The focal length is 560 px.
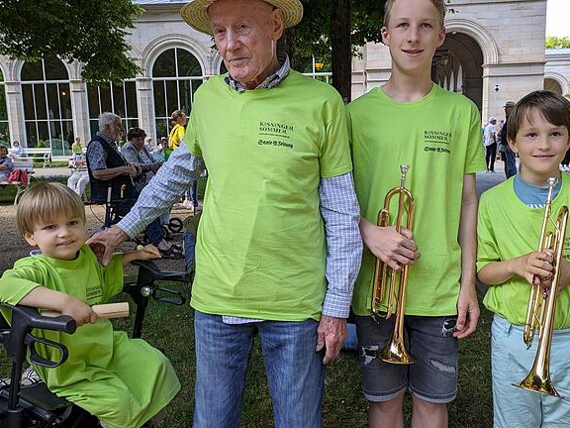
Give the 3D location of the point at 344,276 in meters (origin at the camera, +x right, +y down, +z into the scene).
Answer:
(0.22, 0.23, 2.06)

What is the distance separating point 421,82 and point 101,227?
970 centimetres

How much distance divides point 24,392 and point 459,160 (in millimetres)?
2114

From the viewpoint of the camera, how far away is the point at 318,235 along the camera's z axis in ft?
6.88

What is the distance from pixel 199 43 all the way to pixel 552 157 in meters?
29.0

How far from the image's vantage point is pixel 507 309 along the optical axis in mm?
2359

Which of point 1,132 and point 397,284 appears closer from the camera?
point 397,284

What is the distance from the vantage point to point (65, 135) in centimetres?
3232

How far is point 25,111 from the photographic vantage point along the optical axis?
3244 centimetres

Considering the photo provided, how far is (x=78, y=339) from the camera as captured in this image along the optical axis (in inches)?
96.4

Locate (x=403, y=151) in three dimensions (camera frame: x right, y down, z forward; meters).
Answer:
(0.48, -0.25, 2.23)

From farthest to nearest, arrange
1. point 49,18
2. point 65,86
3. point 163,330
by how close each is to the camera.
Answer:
1. point 65,86
2. point 49,18
3. point 163,330

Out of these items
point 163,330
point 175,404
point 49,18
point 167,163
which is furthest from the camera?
point 49,18

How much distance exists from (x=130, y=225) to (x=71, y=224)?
286 mm

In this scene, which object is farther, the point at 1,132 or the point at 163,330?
the point at 1,132

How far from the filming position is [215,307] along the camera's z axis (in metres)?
2.11

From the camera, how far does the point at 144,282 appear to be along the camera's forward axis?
9.23 ft

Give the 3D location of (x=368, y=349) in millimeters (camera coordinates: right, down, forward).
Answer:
(359, 580, 2380)

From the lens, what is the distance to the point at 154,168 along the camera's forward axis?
9884 millimetres

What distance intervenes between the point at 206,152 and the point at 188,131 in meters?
0.23

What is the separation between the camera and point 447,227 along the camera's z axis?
2.28 m

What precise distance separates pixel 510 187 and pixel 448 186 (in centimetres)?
38

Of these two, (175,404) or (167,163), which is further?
(175,404)
